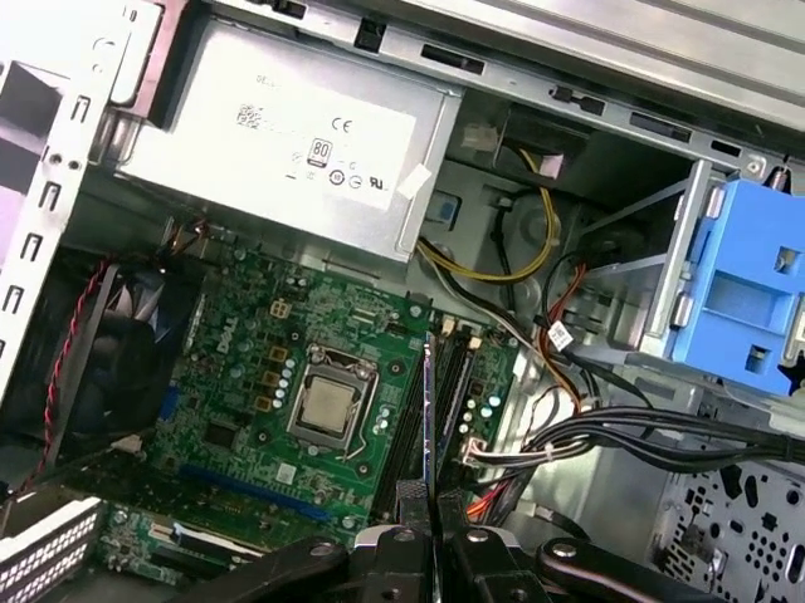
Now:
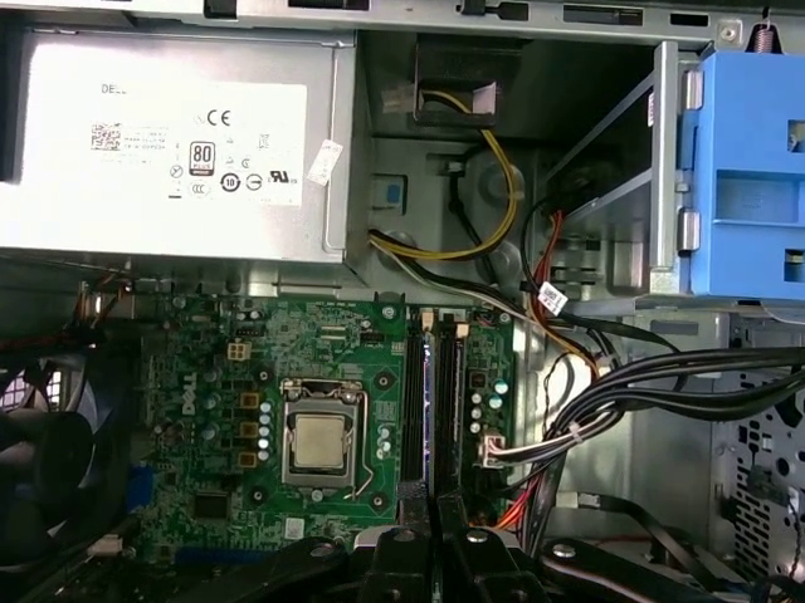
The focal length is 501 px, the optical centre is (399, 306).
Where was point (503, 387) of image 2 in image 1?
[496, 401]
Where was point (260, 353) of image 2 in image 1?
[297, 316]
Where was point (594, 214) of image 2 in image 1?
[612, 275]
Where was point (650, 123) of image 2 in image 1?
[676, 218]
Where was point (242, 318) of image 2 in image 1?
[290, 282]
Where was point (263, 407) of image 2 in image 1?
[288, 363]
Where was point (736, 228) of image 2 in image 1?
[718, 318]
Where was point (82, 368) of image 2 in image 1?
[158, 289]
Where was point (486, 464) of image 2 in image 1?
[464, 461]
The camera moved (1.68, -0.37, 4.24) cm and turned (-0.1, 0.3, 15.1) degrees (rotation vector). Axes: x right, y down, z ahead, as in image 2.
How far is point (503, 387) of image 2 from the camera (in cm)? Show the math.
Same point in image 1: (496, 401)
Lens distortion: small
With the camera's turn undone = (496, 401) rotated by (0.1, -0.3, -15.1) degrees = (515, 372)
Disparity in y = 372 - 387 = -15 px
Pixels from centre = 372 - 306 = 66 px
Depth = (focal length × move down - pixels from centre × move ahead) / disparity = (501 × (-0.37) - 66 × 4.24) / (-15) = (-185.37 - 279.84) / (-15) = -465.21 / (-15) = 31.0 cm
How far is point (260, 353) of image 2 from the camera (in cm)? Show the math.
Same point in image 1: (297, 316)
Lens distortion: small
With the camera's turn undone = (297, 316) rotated by (0.1, -0.3, -15.1) degrees = (300, 342)
Disparity in x = 300 - 260 = 40 px
Pixels from centre = 300 - 399 = -99 px
Depth = (focal length × move right - pixels from centre × move ahead) / disparity = (501 × 1.68 - (-99) × 4.24) / 40 = (841.68 - (-419.76)) / 40 = 1261.44 / 40 = 31.5 cm
